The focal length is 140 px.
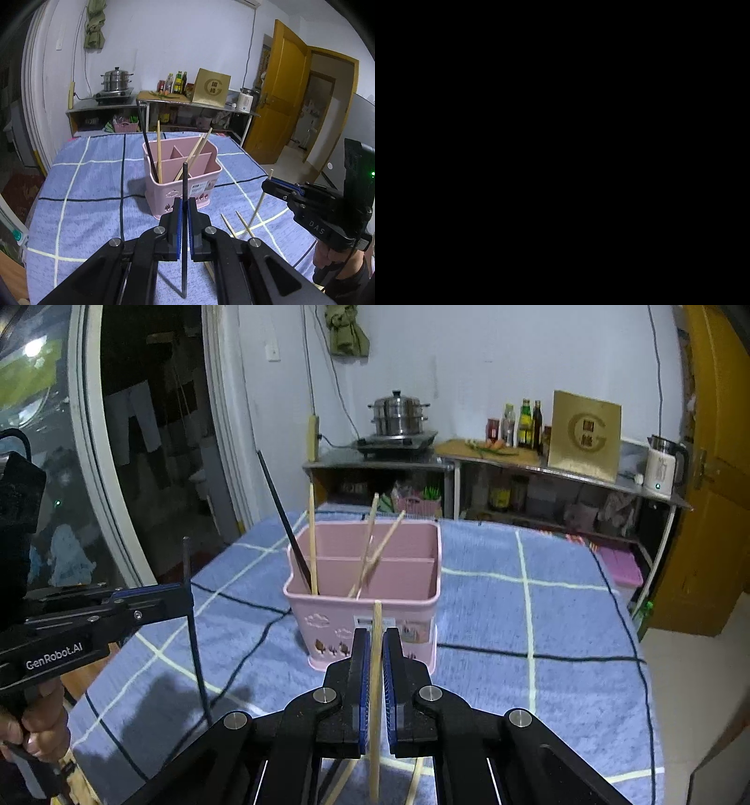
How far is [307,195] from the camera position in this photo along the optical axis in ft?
0.459

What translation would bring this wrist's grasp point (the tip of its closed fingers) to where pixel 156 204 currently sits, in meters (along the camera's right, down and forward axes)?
(-0.059, 0.045, 0.144)

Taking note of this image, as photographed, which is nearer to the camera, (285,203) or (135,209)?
(135,209)

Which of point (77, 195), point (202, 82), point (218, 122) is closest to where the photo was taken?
point (77, 195)

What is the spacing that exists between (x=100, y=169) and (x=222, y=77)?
112.8cm

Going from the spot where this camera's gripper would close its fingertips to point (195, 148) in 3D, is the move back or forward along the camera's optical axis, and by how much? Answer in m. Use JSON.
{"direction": "forward", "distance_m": 0.154}

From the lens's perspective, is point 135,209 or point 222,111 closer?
point 135,209

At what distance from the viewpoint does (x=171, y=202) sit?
27.7 cm

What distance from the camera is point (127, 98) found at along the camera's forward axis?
41.75 inches

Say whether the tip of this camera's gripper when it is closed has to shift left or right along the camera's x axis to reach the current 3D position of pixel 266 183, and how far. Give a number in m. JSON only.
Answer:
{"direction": "right", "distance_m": 0.107}

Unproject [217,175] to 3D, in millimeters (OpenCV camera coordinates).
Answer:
(65, 23, 295)

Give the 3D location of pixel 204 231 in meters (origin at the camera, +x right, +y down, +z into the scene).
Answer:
(0.011, 0.039, 0.077)

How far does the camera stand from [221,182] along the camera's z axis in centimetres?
42.1

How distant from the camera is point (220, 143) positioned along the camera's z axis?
625 mm

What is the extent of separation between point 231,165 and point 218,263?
472 mm

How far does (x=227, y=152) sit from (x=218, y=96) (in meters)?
0.789

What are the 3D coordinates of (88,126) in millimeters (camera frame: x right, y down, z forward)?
(-915, -356, 1100)

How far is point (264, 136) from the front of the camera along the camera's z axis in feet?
5.155

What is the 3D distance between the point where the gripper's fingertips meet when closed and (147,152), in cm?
13.8

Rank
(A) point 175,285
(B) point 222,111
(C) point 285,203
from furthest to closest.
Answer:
1. (B) point 222,111
2. (C) point 285,203
3. (A) point 175,285

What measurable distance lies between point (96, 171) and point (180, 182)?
0.282 metres

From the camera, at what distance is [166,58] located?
120.1 centimetres

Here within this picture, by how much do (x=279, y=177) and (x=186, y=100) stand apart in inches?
63.89

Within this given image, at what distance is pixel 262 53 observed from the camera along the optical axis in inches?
48.70

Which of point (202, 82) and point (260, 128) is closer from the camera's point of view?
point (202, 82)

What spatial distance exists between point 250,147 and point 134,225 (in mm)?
1651

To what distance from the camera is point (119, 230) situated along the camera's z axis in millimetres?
250
